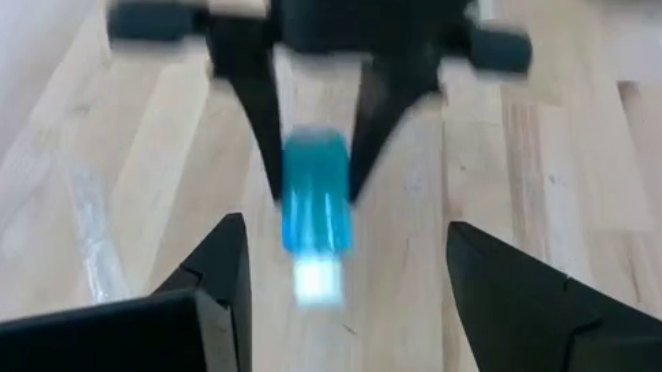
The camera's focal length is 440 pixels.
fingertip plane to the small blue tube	4 inches
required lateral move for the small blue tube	left
